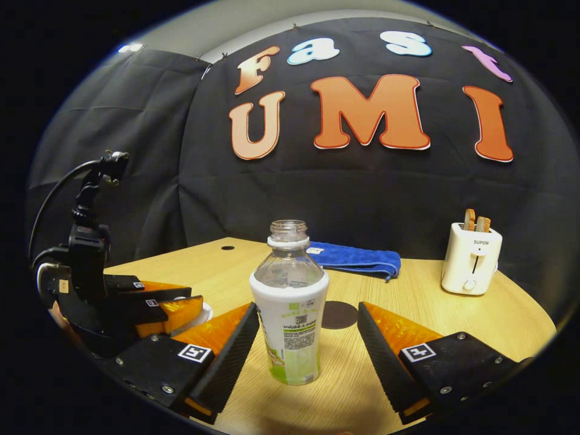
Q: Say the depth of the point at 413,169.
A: The z-distance from the camera to the point at 413,169 is 43.4 cm.
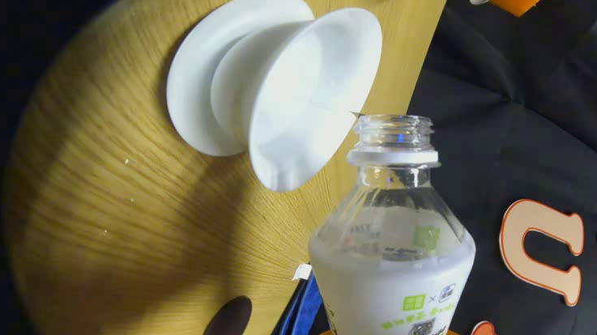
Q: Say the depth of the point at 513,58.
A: The z-distance from the camera to the point at 513,58 is 50.2 cm.
